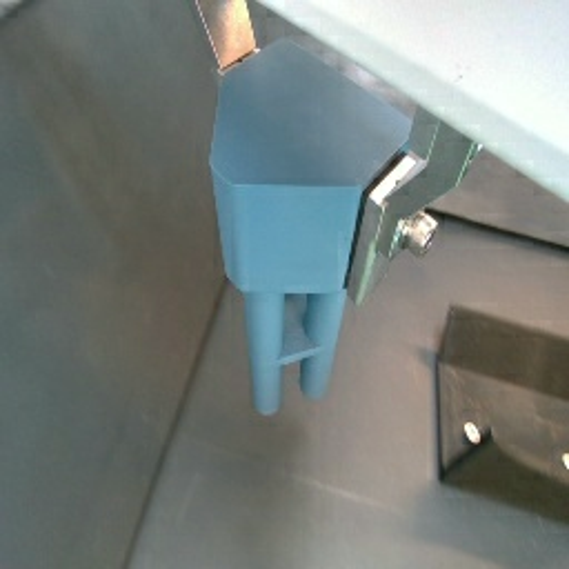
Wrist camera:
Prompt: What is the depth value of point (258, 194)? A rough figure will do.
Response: Looks like 12 cm.

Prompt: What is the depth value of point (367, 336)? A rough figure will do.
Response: Looks like 32 cm.

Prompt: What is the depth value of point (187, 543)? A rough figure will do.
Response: Looks like 24 cm.

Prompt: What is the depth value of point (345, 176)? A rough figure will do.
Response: Looks like 13 cm.

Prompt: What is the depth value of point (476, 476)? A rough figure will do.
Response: Looks like 24 cm.

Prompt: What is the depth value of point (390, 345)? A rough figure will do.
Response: Looks like 32 cm.

